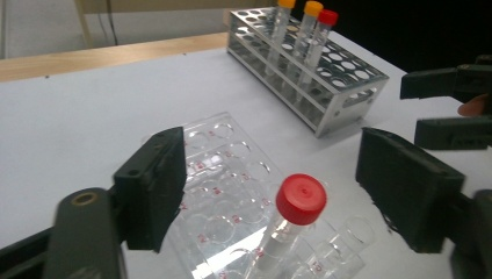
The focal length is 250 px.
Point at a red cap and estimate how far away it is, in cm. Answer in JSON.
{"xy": [301, 194], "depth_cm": 10.8}
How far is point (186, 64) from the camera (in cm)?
41.1
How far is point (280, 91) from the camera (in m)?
0.370
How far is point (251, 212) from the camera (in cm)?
16.3
